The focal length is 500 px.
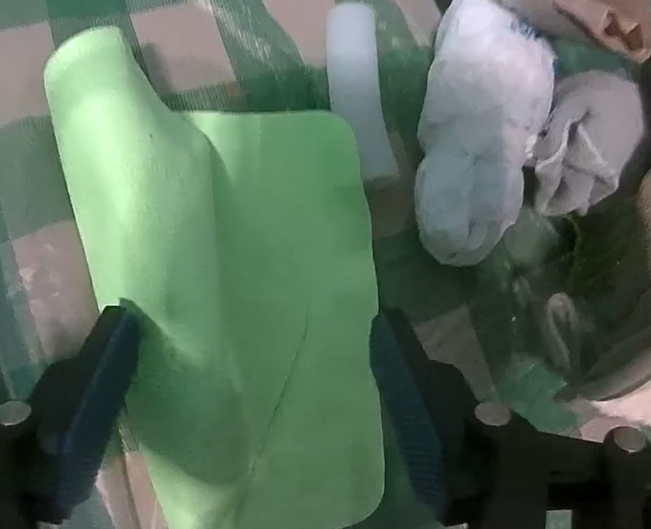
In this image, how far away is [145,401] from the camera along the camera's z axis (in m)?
0.12

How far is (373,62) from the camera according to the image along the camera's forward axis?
0.559 ft

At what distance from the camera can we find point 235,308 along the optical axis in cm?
15.3

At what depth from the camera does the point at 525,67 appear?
0.475ft

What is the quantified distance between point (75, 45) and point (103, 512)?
0.14 meters

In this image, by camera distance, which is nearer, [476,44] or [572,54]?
[476,44]

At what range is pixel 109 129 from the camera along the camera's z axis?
0.12m

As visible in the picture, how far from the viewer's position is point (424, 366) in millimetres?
98

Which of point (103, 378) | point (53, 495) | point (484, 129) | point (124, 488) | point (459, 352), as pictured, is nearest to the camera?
point (53, 495)

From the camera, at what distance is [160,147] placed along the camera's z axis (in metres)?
0.12

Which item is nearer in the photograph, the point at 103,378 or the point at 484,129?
the point at 103,378

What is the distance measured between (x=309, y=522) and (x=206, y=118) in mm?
139

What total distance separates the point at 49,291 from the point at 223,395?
2.29 inches

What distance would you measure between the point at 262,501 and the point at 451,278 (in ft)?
0.33

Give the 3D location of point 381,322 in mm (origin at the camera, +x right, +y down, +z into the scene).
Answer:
(13, 14, 118)

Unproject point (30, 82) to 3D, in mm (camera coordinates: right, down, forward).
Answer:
(-92, -56, 129)

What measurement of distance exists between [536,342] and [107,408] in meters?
0.16

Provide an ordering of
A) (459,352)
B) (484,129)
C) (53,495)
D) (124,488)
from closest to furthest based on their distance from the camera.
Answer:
(53,495) < (124,488) < (484,129) < (459,352)

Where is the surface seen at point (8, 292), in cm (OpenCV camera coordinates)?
(-9.1, 1.1, 12.4)

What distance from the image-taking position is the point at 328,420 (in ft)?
0.52

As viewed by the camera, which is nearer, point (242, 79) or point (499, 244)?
point (242, 79)

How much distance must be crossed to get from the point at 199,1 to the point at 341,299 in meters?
0.12

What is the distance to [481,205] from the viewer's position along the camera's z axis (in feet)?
0.51
